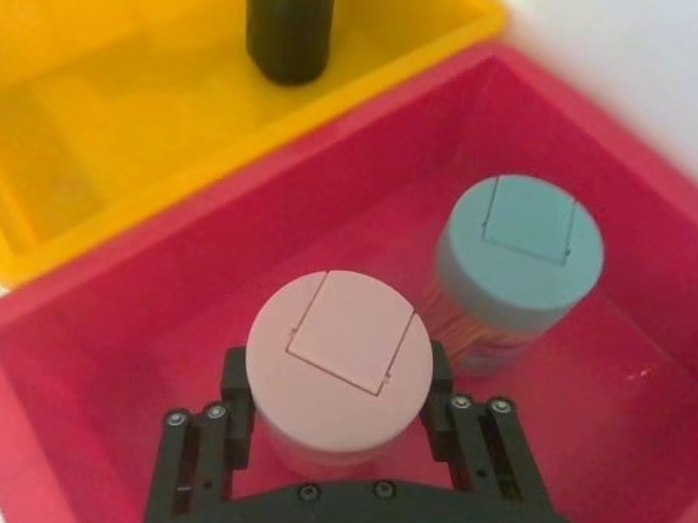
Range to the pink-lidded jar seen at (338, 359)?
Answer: 0.143 m
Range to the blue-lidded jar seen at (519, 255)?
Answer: 0.175 m
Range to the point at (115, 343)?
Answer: 0.214 m
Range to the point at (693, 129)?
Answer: 0.218 m
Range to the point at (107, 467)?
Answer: 0.209 m
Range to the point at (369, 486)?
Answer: 0.109 m
